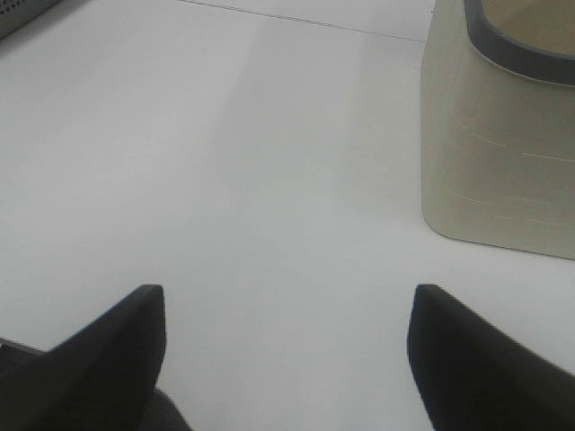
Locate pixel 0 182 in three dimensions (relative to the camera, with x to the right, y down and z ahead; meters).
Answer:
(-0.270, -0.016, 0.428)

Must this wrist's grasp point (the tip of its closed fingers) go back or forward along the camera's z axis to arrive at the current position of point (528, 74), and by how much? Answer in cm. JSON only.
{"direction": "forward", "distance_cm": 14.5}

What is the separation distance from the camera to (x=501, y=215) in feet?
1.214

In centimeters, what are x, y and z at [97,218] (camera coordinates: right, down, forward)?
(-17.1, 1.7, 40.6)

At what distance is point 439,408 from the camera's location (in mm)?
103

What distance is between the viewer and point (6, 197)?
16.40 inches

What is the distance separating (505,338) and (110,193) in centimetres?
39.7

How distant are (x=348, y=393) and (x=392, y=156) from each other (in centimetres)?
25.3

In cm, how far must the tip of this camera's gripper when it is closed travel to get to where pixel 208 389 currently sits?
22.5

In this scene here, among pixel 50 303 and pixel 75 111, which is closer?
pixel 50 303

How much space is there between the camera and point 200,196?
1.409 feet

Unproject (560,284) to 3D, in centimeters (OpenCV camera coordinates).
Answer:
(23.1, 7.1, 38.5)

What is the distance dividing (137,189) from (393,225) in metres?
0.245

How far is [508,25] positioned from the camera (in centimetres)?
47.7

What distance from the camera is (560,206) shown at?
0.350 m

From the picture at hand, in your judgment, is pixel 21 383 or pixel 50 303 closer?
pixel 21 383

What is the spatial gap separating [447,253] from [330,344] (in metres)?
0.139

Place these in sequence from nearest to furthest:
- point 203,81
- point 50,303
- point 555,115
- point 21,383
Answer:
point 21,383
point 555,115
point 50,303
point 203,81

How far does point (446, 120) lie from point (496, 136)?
0.046 meters

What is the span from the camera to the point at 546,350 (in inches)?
13.62

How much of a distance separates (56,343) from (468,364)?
325 millimetres

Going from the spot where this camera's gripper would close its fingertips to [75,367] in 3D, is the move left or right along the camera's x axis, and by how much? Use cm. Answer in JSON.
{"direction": "left", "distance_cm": 3.6}

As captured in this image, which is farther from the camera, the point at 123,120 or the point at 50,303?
the point at 123,120

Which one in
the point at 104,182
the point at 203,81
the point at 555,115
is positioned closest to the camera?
the point at 555,115

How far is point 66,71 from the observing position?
54.8cm

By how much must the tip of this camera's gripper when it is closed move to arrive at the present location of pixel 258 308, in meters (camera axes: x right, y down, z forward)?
(-0.023, 0.055, 0.236)

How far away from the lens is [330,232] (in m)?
0.409
